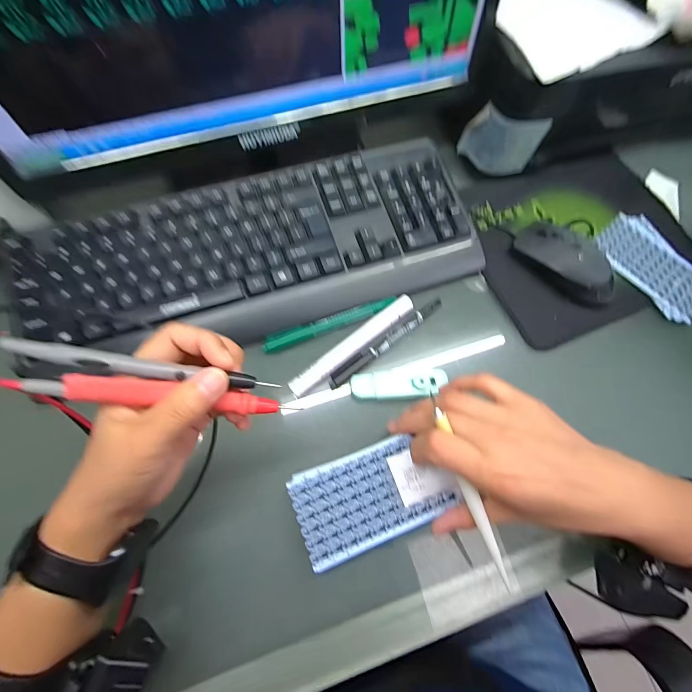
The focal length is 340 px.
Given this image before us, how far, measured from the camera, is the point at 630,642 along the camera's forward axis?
1.358ft

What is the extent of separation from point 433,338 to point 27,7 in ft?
1.21

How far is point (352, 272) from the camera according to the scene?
332 mm

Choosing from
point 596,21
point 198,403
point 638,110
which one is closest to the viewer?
point 198,403

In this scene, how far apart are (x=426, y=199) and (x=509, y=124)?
110mm

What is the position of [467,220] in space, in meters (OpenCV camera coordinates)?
(0.127, -0.131, 0.350)

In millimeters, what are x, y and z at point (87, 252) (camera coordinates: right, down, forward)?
(-236, -85, 306)

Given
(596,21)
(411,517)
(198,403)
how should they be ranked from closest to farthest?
(198,403) → (411,517) → (596,21)

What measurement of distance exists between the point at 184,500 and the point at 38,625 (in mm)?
101

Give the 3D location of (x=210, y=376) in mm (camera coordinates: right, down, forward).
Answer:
(-75, 17, 187)

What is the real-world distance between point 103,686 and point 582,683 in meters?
0.53

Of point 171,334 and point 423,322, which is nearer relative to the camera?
point 171,334

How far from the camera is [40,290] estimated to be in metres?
0.29

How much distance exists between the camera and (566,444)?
22.1cm

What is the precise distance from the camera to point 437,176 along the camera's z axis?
36.0cm

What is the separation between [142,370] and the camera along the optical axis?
19.1 centimetres

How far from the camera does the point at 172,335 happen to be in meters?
0.20

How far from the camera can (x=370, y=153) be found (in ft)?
1.19

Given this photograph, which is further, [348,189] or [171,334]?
[348,189]

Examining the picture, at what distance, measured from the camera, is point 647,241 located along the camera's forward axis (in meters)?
0.38

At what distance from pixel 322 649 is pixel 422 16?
513mm

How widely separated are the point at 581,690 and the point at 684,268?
506 mm

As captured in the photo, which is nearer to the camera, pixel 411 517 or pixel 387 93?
pixel 411 517
